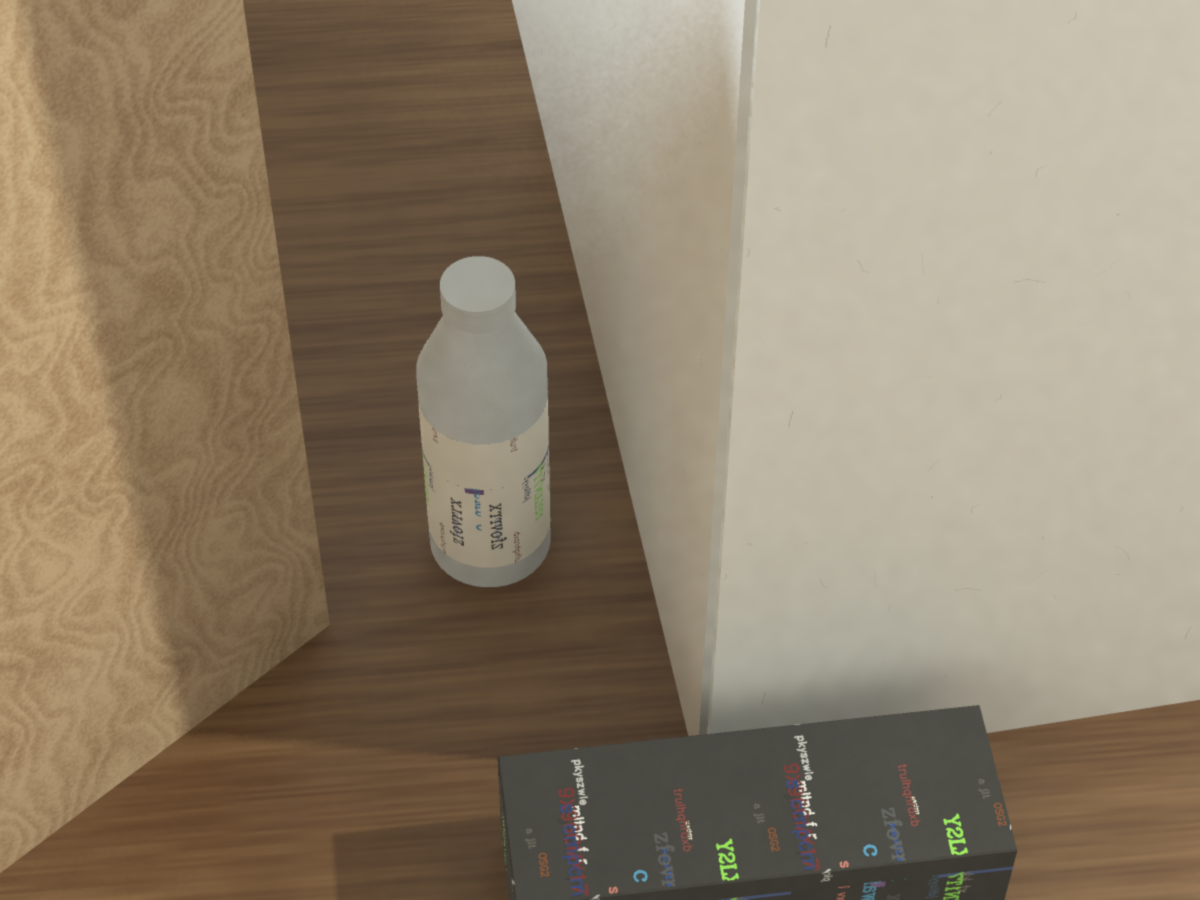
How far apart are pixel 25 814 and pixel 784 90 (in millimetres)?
468

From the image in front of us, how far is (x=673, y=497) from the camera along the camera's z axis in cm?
103.8

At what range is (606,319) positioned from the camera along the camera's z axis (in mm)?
1172

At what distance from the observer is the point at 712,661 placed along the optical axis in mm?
1019

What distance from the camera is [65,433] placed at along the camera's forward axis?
91.3 centimetres

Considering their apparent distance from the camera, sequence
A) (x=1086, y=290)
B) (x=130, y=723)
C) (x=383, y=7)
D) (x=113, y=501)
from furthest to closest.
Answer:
(x=383, y=7)
(x=130, y=723)
(x=113, y=501)
(x=1086, y=290)

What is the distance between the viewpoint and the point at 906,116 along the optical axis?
31.20 inches

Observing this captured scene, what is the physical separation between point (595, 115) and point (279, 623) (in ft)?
0.843

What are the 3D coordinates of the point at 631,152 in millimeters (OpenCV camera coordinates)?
(12, -118, 1019)

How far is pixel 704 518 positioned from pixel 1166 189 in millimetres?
221

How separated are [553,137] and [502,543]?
0.836ft

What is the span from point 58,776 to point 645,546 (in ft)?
0.908

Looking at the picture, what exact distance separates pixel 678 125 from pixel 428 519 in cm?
30.0

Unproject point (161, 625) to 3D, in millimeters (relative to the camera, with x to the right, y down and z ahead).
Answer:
(-176, 70, 1031)

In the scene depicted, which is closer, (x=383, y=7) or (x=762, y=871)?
(x=762, y=871)

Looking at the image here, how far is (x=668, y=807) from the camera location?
39.10 inches

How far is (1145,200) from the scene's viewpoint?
0.844 m

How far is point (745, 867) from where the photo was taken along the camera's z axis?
3.206 feet

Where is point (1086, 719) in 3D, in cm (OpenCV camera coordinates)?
(20.8, 11.5, 110.0)

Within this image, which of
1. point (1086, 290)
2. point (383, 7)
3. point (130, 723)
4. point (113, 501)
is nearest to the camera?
point (1086, 290)

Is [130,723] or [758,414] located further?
[130,723]

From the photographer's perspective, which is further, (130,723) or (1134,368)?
(130,723)

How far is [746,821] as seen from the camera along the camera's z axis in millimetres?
990
